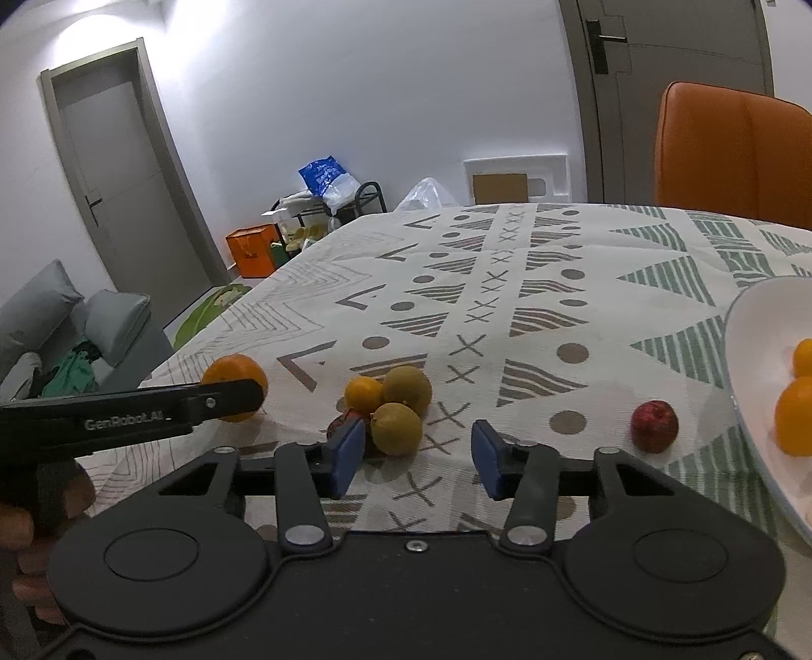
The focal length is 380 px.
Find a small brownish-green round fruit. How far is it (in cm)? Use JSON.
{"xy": [407, 386], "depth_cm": 19.8}
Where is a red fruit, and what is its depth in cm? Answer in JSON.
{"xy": [655, 425], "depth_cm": 14.2}
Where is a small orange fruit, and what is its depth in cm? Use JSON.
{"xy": [362, 393], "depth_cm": 20.3}
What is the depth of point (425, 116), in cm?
150.4
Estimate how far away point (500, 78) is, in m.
1.273
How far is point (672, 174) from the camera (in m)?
0.441
